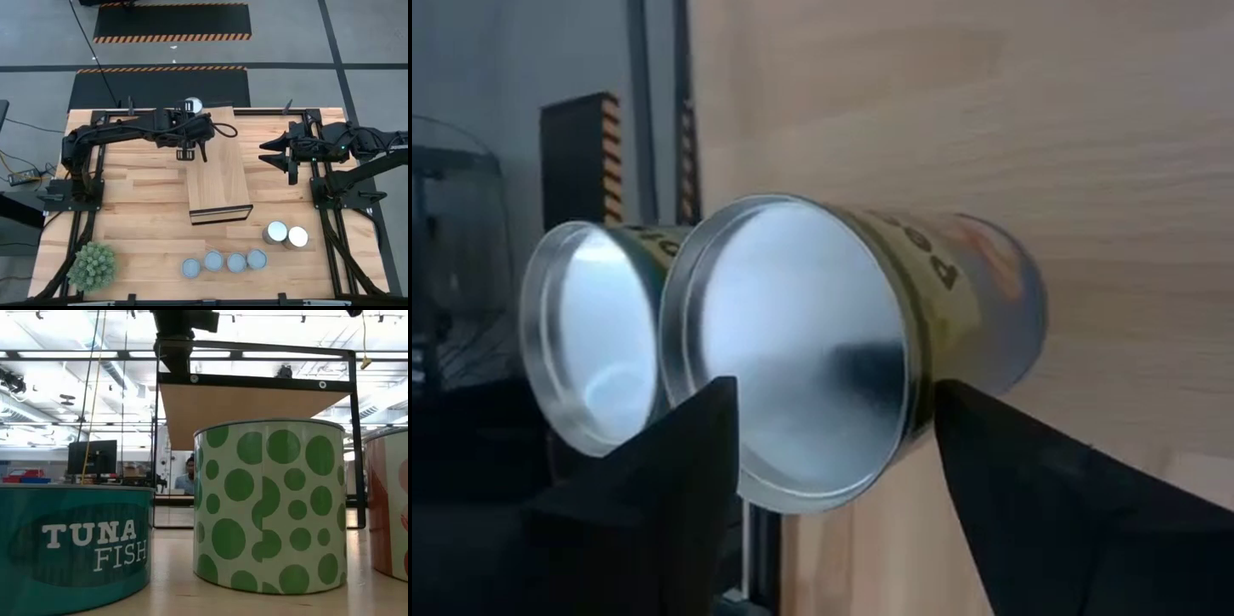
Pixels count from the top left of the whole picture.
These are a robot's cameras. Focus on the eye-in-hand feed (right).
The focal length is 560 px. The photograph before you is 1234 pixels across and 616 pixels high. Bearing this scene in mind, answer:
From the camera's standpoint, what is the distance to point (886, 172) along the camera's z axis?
0.203 m

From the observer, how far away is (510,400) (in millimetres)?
2167

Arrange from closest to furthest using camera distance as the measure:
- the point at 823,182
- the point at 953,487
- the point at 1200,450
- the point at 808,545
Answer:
1. the point at 953,487
2. the point at 1200,450
3. the point at 823,182
4. the point at 808,545

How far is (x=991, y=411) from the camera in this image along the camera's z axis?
0.297 ft

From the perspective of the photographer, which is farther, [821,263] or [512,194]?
[512,194]

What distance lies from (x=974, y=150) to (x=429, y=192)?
2.705 m

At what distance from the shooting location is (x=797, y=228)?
0.369ft

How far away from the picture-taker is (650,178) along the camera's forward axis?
0.253 m

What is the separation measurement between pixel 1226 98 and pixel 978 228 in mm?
69

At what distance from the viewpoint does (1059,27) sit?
0.168m

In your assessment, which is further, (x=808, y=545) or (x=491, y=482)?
(x=491, y=482)

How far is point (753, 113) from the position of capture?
0.236 meters

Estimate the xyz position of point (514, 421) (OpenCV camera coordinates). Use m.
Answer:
(-1.244, 0.458, 2.161)

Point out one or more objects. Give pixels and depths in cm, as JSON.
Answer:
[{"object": "silver-topped yellow-label can", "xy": [837, 350], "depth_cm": 11.1}]

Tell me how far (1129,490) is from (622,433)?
11.4 centimetres

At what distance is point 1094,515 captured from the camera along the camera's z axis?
6.2 centimetres

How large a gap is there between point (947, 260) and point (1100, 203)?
0.070 metres

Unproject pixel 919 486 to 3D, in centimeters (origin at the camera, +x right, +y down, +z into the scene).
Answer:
(6.4, 12.0, 37.3)
